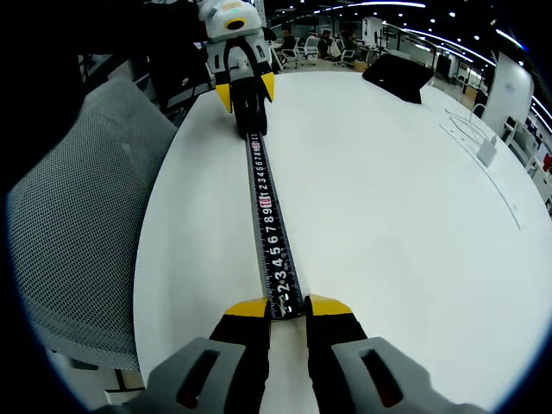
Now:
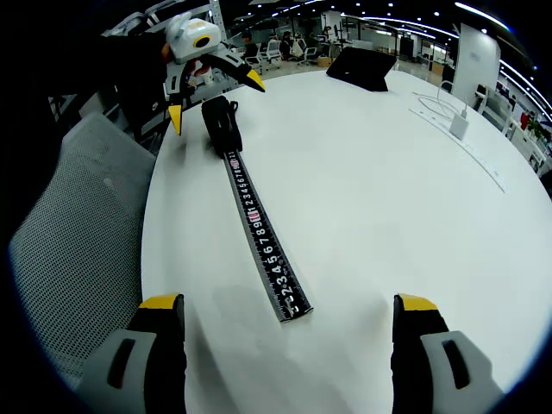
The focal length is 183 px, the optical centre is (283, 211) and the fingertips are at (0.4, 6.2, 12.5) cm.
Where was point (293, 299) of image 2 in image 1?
[288, 298]
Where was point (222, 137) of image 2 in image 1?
[248, 118]
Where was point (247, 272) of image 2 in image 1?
[246, 258]
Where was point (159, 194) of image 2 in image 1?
[173, 166]
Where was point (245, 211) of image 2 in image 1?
[257, 195]
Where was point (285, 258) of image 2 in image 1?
[288, 252]
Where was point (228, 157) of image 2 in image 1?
[250, 138]
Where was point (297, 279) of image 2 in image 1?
[296, 277]
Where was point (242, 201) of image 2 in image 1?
[256, 184]
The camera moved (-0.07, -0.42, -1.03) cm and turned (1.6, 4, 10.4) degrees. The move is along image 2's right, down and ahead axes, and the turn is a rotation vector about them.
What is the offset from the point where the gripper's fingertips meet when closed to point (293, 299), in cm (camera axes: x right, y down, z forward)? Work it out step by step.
In image 1: (288, 298)
Lens distortion: small
Without the rotation = (288, 298) rotated by (-1.6, -4, -10.4) degrees = (292, 303)
Shift in y = 303 - 299 = 4 px, too small to triangulate
Depth by eye ≈ 12.5 cm
Right of the camera ≈ 0.7 cm
Down from the camera ≈ 6.5 cm
Offset = (right, down, depth) - fingertips = (0.7, 6.5, 12.5) - (0.4, 6.2, 12.5) = (0.3, 0.3, 0.0) cm
Between the fingers? yes
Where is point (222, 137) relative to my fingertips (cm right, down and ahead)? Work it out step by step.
In image 1: (248, 118)
Lens distortion: too large to triangulate
Depth by eye ≈ 23.8 cm
Right of the camera ≈ -8.8 cm
Down from the camera ≈ -10.7 cm
Offset = (right, down, depth) - fingertips = (-8.8, -10.7, 23.8) - (0.4, 6.2, 12.5) = (-9.2, -16.9, 11.3) cm
Between the fingers? no
